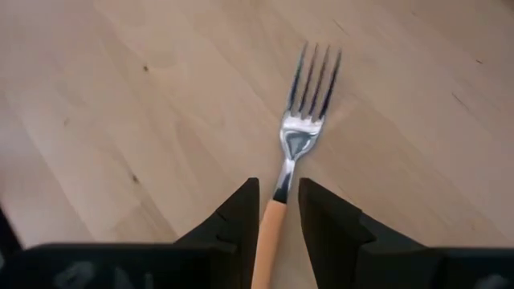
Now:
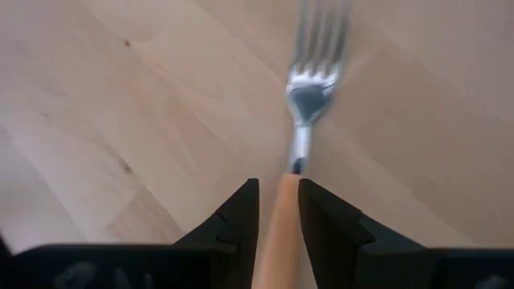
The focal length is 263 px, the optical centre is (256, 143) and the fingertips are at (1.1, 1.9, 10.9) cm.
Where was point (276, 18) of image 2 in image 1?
[278, 66]
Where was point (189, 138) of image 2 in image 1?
[192, 159]
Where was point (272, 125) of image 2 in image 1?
[265, 157]
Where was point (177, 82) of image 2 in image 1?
[187, 108]
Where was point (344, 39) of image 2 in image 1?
[331, 92]
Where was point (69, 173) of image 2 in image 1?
[82, 177]
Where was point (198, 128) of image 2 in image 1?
[200, 151]
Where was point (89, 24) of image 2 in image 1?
[114, 46]
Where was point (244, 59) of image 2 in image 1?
[247, 97]
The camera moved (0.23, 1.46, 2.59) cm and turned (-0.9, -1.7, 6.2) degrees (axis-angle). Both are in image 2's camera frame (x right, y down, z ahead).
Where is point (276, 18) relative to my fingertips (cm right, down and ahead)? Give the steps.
Match in image 1: (278, 66)
Lens distortion: small
Without the rotation = (278, 66) rotated by (0.9, 1.7, -6.2) degrees = (277, 59)
Disparity in y = 59 − 18 = 41 px
Pixels from centre = 59 − 143 = -84 px
Depth = (focal length × move down − pixels from centre × move ahead) / disparity = (263 × 1.46 − (-84) × 2.59) / 41 = (383.98 − (-217.56)) / 41 = 601.54 / 41 = 14.7 cm
Right of the camera = (x − centre x) × depth / focal length = (276 − 256) × 14.7 / 263 = 1.1 cm
Down from the camera = (y − centre y) × depth / focal length = (18 − 143) × 14.7 / 263 = -7.0 cm
From the fingertips = (right, down, depth) − fingertips = (1.1, -7.0, 14.7) − (1.1, 1.9, 10.9) = (0.0, -8.9, 3.8) cm
Between the fingers? no
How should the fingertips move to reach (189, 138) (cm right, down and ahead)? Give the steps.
Match in image 1: (192, 159)
Lens distortion: small
Without the rotation = (192, 159) rotated by (0.9, 1.7, -6.2) degrees = (202, 161)
Disparity in y = 161 − 138 = 23 px
Pixels from centre = 161 − 143 = 18 px
Depth = (focal length × move down − pixels from centre × move ahead) / disparity = (263 × 1.46 − 18 × 2.59) / 23 = (383.98 − 46.62) / 23 = 337.36 / 23 = 14.7 cm
Right of the camera = (x − centre x) × depth / focal length = (189 − 256) × 14.7 / 263 = -3.7 cm
Down from the camera = (y − centre y) × depth / focal length = (138 − 143) × 14.7 / 263 = -0.3 cm
From the fingertips = (right, down, depth) − fingertips = (-3.7, -0.3, 14.7) − (1.1, 1.9, 10.9) = (-4.8, -2.2, 3.8) cm
Between the fingers? no
